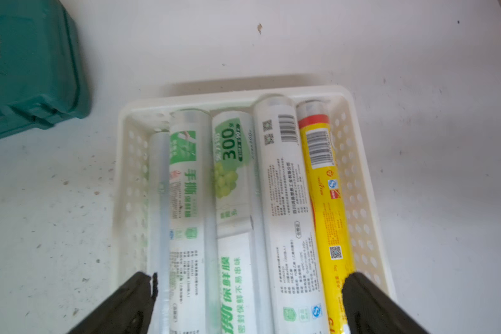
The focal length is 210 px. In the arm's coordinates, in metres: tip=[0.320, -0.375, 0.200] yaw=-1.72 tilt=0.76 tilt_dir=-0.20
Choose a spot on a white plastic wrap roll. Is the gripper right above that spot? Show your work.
White plastic wrap roll: at (194, 255)
Going straight down, the gripper lands at: (242, 256)
Offset right in the image ≈ -0.046 m
Offset up in the image ≈ 0.000 m
Image right, in the arm's axes = (cos(yaw), sin(yaw)) = (cos(-1.72), sin(-1.72)) = (-0.149, -0.989)
Image up, in the arm's axes = (-sin(yaw), cos(yaw)) = (0.989, -0.149)
Move = offset right × image right + offset up × image up = -0.046 × (-0.149, -0.989) + 0.000 × (0.989, -0.149) = (0.007, 0.045) m
New position = tip + move = (0.320, -0.375) + (0.007, 0.045) = (0.327, -0.330) m
Distance to move = √(0.007² + 0.045²) = 0.046 m
Lined up (within 0.02 m)? 0.046 ≥ 0.02, so no
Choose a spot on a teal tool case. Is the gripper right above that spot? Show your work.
Teal tool case: at (16, 85)
Going straight down, the gripper lands at: (242, 256)
Offset right in the image ≈ -0.271 m
Offset up in the image ≈ 0.177 m
Image right, in the arm's axes = (cos(yaw), sin(yaw)) = (cos(-1.72), sin(-1.72)) = (-0.149, -0.989)
Image up, in the arm's axes = (-sin(yaw), cos(yaw)) = (0.989, -0.149)
Move = offset right × image right + offset up × image up = -0.271 × (-0.149, -0.989) + 0.177 × (0.989, -0.149) = (0.215, 0.242) m
New position = tip + move = (0.320, -0.375) + (0.215, 0.242) = (0.535, -0.133) m
Distance to move = √(0.215² + 0.242²) = 0.324 m
Lined up (within 0.02 m)? 0.324 ≥ 0.02, so no
